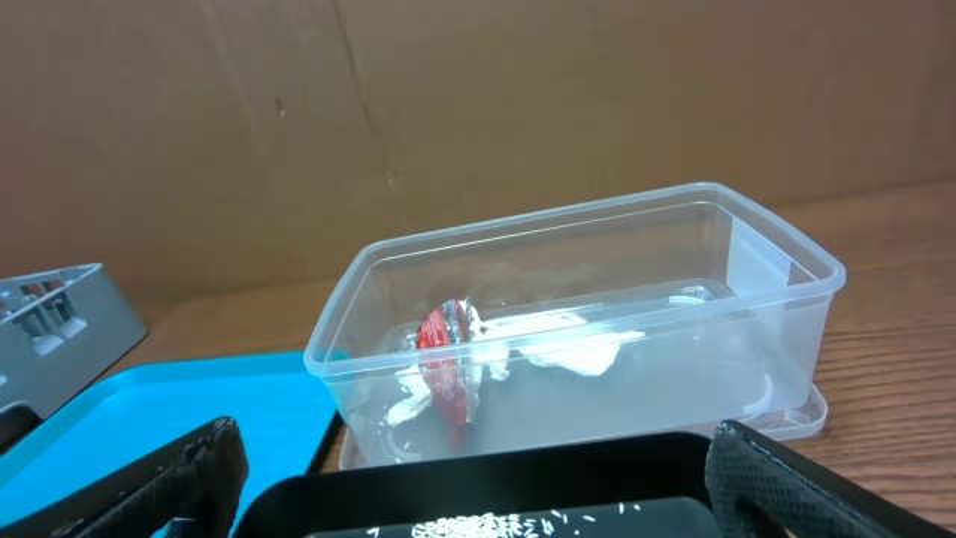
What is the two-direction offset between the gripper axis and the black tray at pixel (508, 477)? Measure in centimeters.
1.9 cm to the right, 15.5 cm down
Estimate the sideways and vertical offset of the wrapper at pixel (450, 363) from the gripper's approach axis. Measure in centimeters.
1.4 cm to the left, 9.1 cm down
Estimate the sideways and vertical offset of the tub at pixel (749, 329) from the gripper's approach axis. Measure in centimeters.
14.9 cm to the right, 6.9 cm down
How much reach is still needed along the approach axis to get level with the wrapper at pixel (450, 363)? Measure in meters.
0.154 m
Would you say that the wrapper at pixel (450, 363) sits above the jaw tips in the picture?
yes
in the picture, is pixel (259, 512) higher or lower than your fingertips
lower
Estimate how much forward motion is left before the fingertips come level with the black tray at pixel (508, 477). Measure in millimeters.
132 mm
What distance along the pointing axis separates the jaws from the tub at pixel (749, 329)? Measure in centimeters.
15.4 cm
